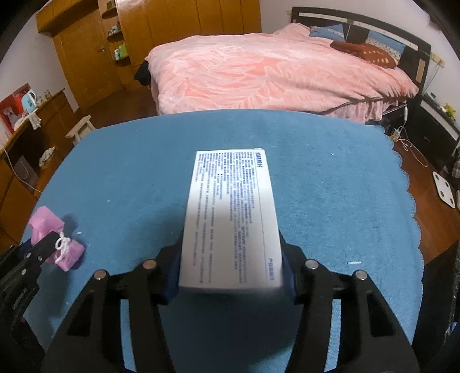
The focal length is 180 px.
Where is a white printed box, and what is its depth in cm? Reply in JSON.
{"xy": [230, 218], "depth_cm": 10.2}
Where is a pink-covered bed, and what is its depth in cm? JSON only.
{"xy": [272, 75], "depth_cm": 37.3}
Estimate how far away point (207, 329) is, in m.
0.089
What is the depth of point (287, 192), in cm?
14.9
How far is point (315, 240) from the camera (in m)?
0.120
